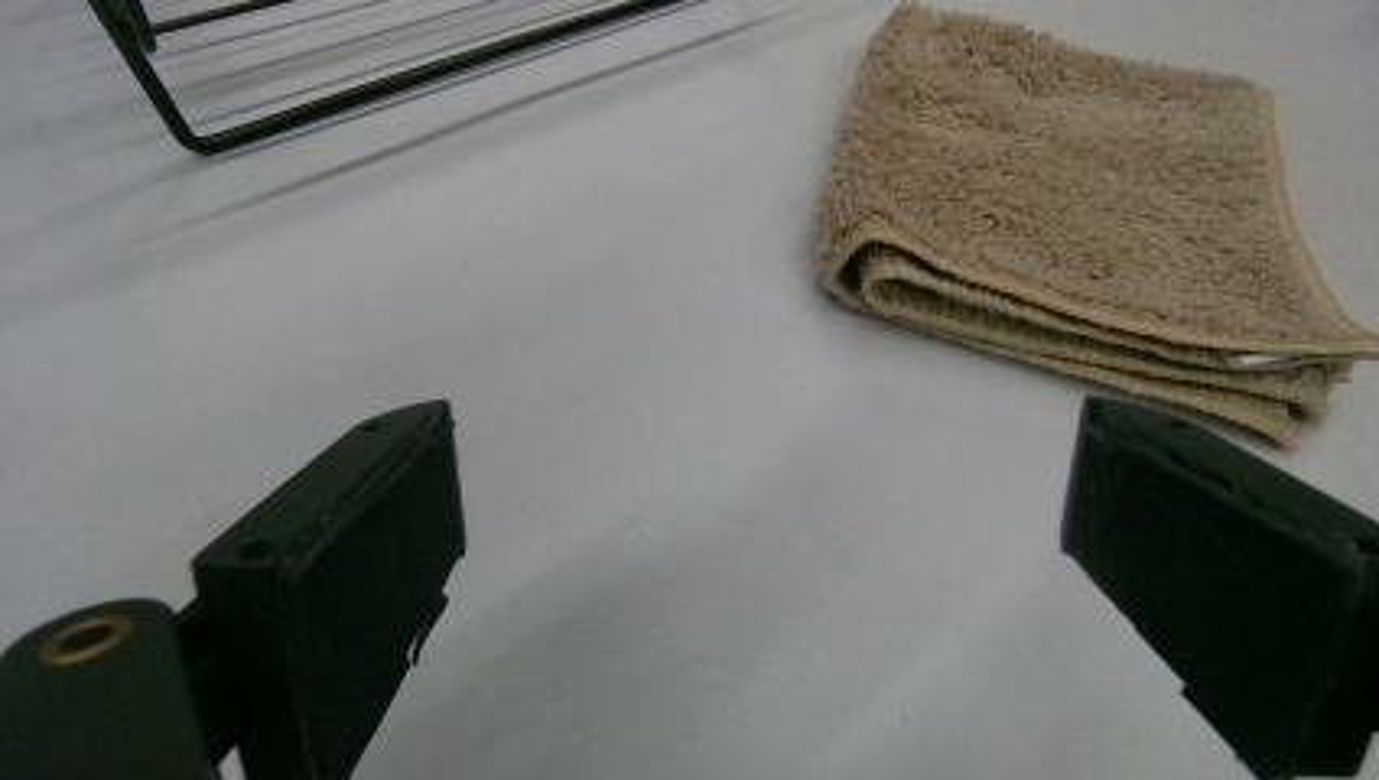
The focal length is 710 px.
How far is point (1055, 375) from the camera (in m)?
0.172
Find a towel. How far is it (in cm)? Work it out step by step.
Pixel: (1055, 219)
Edge pixels: (837, 130), (1322, 280)
Apparent size = √((1322 - 837)² + (280 - 130)²) = 508 px
Physical size ≈ 12.6 cm
Depth = focal length · physical size / apparent size = 710 · 12.6 / 508 = 17.6 cm
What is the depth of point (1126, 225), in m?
0.182
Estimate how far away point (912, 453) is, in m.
0.155
